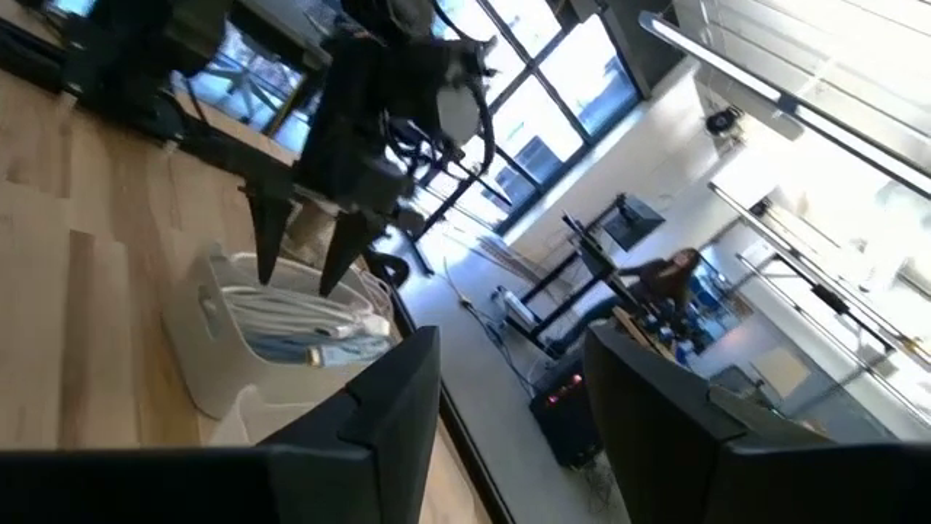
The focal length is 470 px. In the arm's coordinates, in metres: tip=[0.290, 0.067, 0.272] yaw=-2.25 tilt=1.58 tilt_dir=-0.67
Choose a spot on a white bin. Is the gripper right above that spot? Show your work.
White bin: pixel (221, 364)
Going straight down, the gripper lands: below the image
Offset right in the image: about -0.064 m
Offset up in the image: about 0.213 m
Image right, in the arm's axes = (cos(yaw), sin(yaw)) = (cos(-2.25), sin(-2.25)) = (-0.628, -0.778)
Image up, in the arm's axes = (-sin(yaw), cos(yaw)) = (0.778, -0.628)
Move = offset right * image right + offset up * image up = -0.064 * (-0.628, -0.778) + 0.213 * (0.778, -0.628) = (0.206, -0.084) m
Target = tip + move = (0.290, 0.067) + (0.206, -0.084) = (0.496, -0.017) m
Length of the move = sqrt(0.206^2 + (-0.084)^2) = 0.222 m
Lined up (within 0.02 m)? 0.222 >= 0.02, so no
